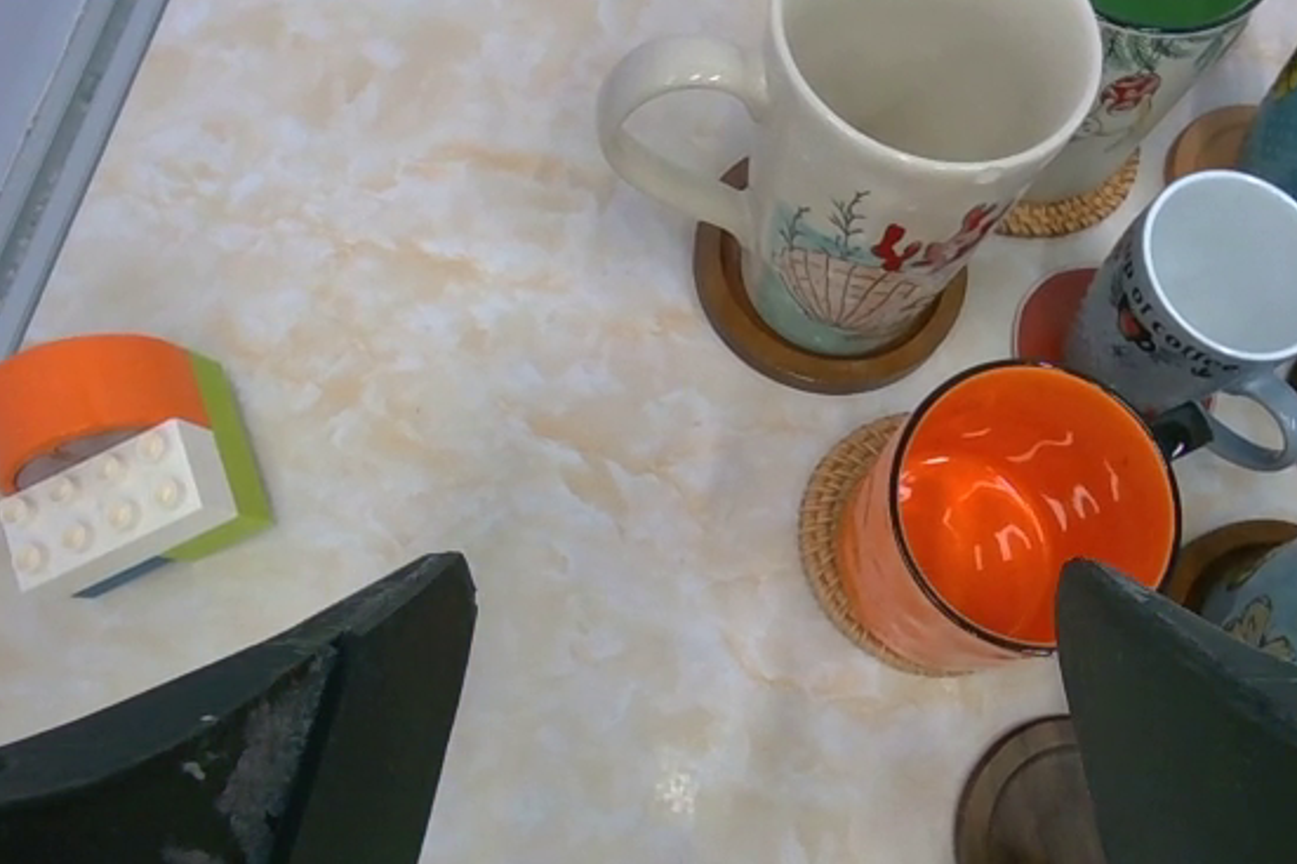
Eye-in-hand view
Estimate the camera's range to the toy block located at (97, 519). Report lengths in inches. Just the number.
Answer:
12.2
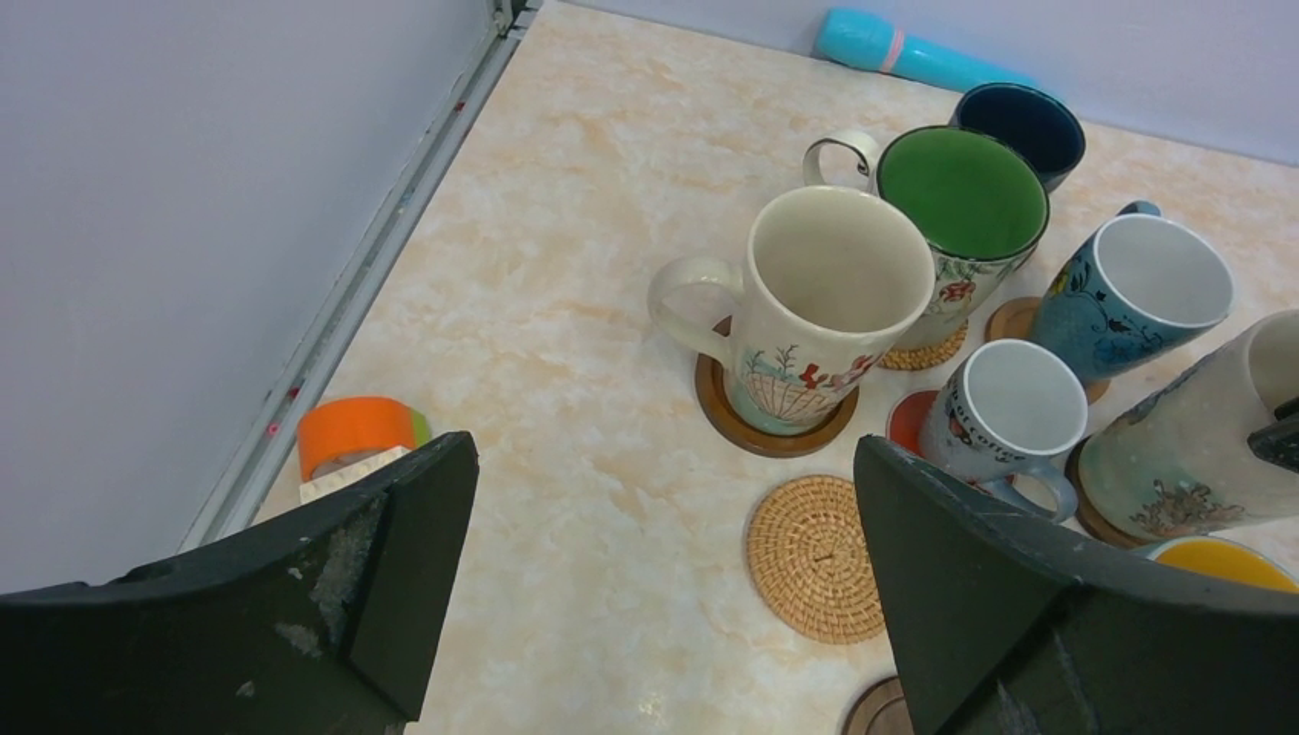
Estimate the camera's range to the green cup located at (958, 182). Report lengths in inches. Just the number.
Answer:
16.4
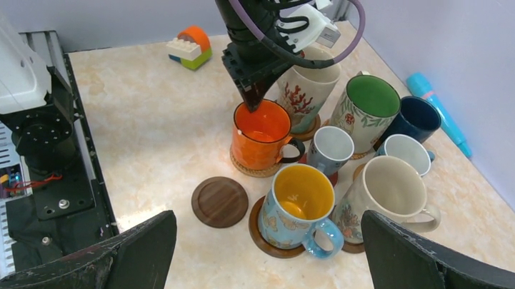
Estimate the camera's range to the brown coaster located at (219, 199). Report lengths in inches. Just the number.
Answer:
19.5
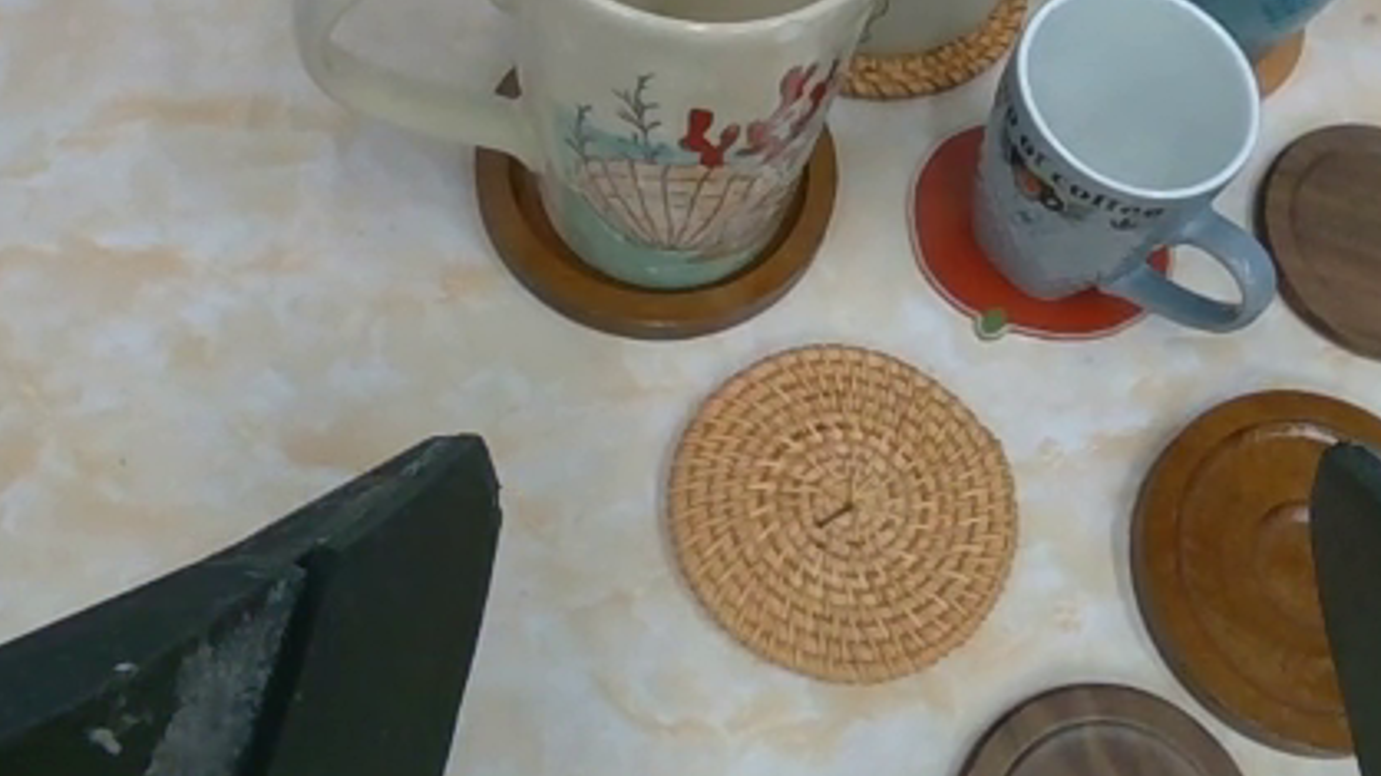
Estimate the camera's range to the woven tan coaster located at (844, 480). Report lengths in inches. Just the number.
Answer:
16.1
